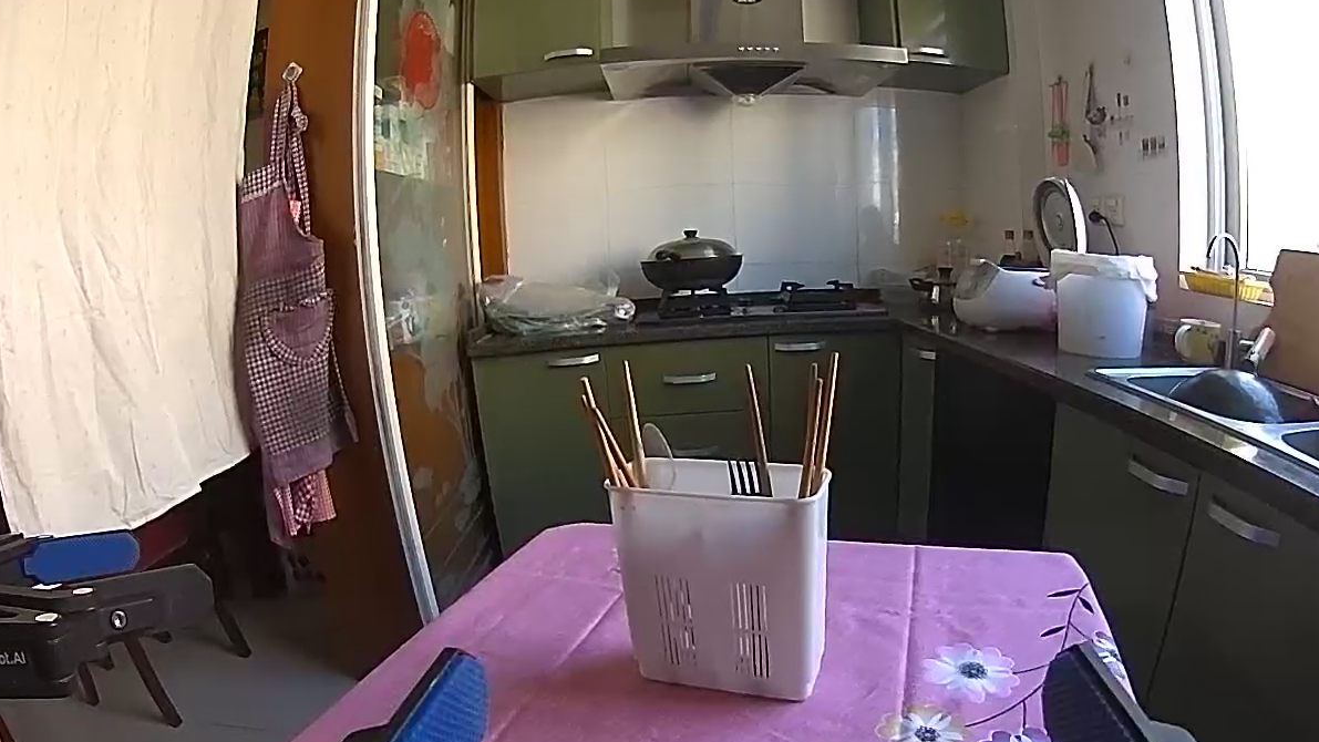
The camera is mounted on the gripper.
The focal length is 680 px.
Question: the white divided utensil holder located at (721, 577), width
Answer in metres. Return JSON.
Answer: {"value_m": 0.14}

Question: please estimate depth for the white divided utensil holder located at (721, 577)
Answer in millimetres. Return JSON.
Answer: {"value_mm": 442}

